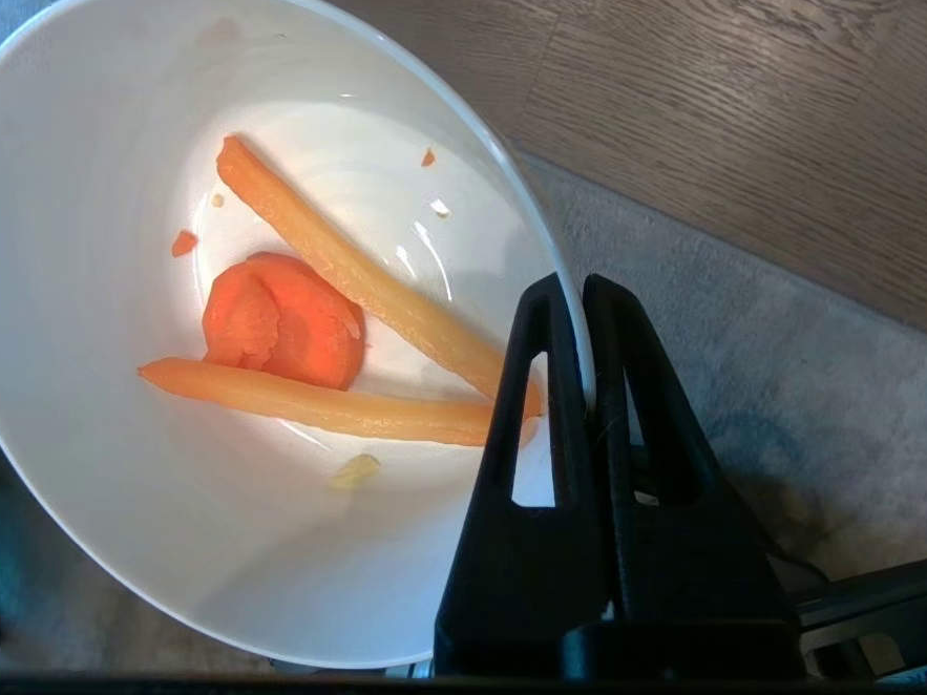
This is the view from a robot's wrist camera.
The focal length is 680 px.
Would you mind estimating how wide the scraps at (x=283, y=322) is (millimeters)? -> It measures about 35 millimeters.
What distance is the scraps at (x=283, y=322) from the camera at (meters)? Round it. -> It's 0.15 meters away.
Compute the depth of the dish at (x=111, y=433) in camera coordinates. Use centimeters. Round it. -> Estimated at 14 centimeters.
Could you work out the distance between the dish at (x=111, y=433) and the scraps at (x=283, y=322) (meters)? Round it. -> My estimate is 0.04 meters.
